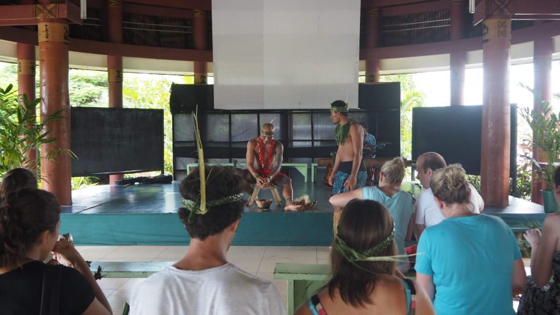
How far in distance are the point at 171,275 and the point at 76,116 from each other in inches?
308

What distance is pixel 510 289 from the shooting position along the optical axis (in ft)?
6.65

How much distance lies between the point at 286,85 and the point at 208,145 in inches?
81.6

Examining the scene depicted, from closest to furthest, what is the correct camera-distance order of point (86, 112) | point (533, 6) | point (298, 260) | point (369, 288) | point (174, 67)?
point (369, 288)
point (298, 260)
point (533, 6)
point (86, 112)
point (174, 67)

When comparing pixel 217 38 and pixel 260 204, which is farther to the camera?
pixel 217 38

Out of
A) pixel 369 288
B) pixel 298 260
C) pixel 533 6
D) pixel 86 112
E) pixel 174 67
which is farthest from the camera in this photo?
pixel 174 67

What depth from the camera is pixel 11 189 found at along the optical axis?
2467 mm

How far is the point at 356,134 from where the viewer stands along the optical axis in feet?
17.7

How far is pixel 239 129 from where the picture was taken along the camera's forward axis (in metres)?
10.4

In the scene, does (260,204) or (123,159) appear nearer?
(260,204)

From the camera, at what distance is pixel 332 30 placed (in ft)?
30.8

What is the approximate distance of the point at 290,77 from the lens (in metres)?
9.62

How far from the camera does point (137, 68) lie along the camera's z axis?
34.7 ft

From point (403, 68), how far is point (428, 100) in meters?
11.6

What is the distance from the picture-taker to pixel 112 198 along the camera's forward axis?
7517mm

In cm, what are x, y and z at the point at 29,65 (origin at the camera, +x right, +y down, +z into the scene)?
(-438, -161, 920)

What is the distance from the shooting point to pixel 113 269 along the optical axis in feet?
9.41

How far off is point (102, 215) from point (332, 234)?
2697 mm

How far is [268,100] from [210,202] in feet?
27.3

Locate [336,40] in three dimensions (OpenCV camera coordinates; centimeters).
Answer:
(103, -213, 942)

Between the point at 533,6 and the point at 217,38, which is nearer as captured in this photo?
the point at 533,6

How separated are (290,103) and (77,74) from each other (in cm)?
1072

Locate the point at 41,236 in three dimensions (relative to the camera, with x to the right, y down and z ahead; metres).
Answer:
(-0.76, 0.25, 1.66)
